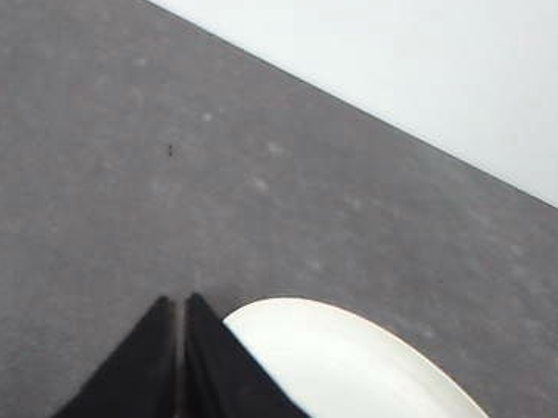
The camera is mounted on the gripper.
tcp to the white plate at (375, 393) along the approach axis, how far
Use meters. 0.217
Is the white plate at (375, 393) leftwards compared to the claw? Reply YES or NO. NO
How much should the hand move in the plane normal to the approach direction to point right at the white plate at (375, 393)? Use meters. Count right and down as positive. [0.107, 0.196]
